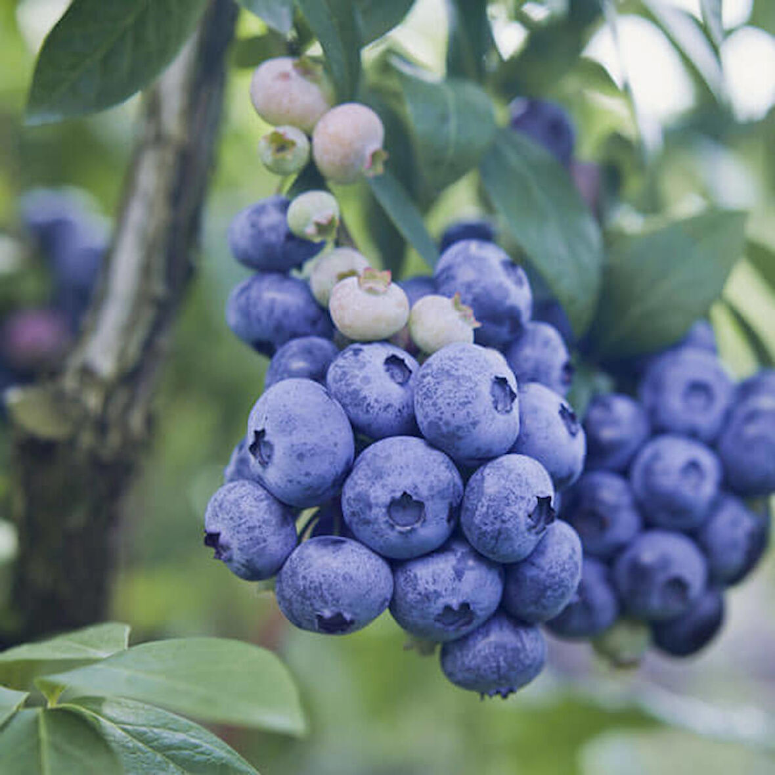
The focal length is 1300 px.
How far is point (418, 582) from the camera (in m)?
0.171
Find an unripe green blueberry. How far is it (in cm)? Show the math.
Pixel: (291, 92)
Edge pixels: (251, 80), (331, 104)
Size in the image = √((331 - 251)² + (104 - 80)²) = 84 px
Physical size ≈ 1.3 cm
Distance = focal length × physical size / size in the image = 1300 × 1.3 / 84 = 20.1 cm
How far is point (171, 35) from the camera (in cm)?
19.8
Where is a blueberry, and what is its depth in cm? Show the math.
Pixel: (300, 442)
Edge pixels: (287, 380), (312, 504)
Size in the image = √((312 - 287)² + (504 - 380)²) = 126 px
Physical size ≈ 1.6 cm
Distance = focal length × physical size / size in the image = 1300 × 1.6 / 126 = 16.5 cm
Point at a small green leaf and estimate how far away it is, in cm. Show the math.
Pixel: (195, 682)
Edge pixels: (37, 680), (297, 693)
Size in the image = √((297 - 37)² + (693 - 680)²) = 260 px
Physical size ≈ 3.0 cm
Distance = focal length × physical size / size in the image = 1300 × 3.0 / 260 = 15.0 cm
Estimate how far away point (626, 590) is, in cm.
22.1
